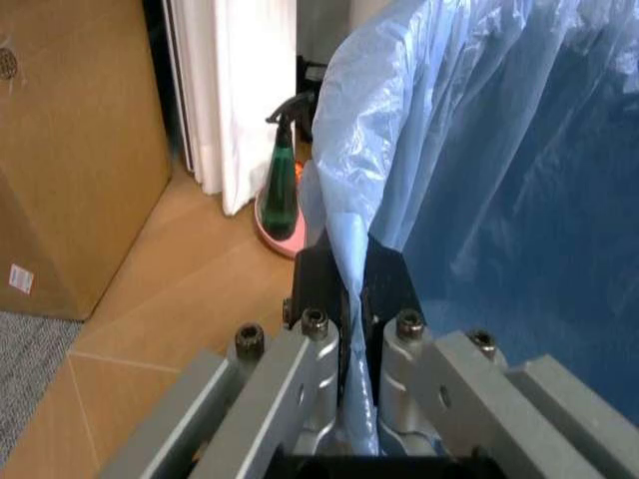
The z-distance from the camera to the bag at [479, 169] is 0.20 m.
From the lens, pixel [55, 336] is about 0.53 m away.
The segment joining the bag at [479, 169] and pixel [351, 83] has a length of 0.12 m.
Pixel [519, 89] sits 0.17 m from the camera.
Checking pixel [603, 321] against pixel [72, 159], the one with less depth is pixel [603, 321].
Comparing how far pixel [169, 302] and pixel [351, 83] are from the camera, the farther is pixel [169, 302].
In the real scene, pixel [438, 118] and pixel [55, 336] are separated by 0.63 m, point to point.
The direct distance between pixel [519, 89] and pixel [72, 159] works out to 0.55 m.
